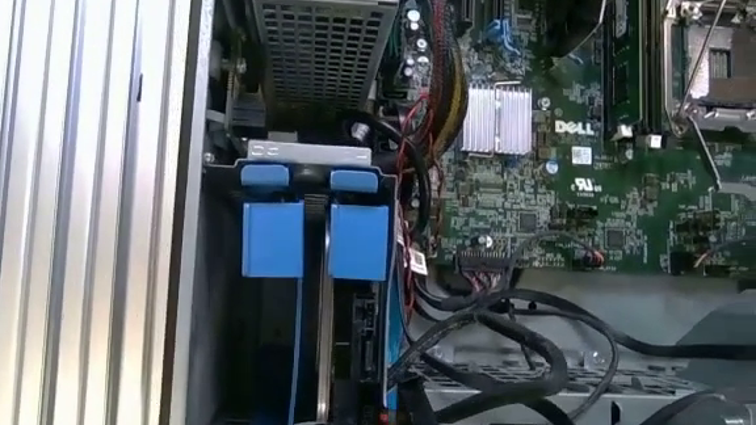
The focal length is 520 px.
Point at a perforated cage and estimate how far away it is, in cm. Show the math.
Location: (326, 46)
Endpoints: (266, 50), (379, 58)
Size in the image = √((379 − 266)² + (58 − 50)²) = 113 px
True size ≈ 4.9 cm
Distance = focal length × true size / size in the image = 520 × 4.9 / 113 = 22.5 cm
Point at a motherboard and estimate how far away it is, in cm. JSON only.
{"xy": [612, 171], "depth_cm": 33.5}
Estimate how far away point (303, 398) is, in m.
0.210
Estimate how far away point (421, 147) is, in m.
0.266
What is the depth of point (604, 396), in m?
0.244
